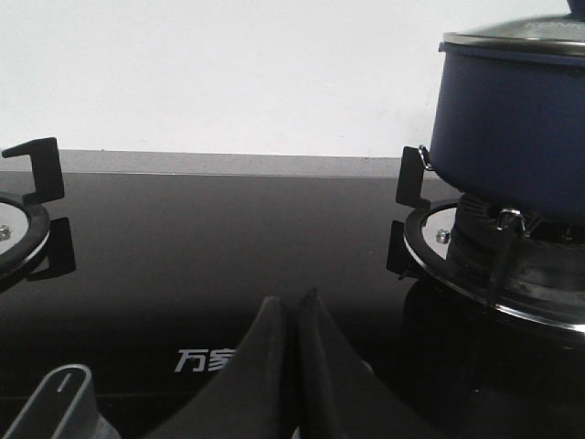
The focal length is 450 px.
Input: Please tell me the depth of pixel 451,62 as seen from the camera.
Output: 27.9 cm.
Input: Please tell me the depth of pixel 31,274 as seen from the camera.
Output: 29.2 cm.
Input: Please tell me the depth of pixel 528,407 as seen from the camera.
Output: 21.0 cm.
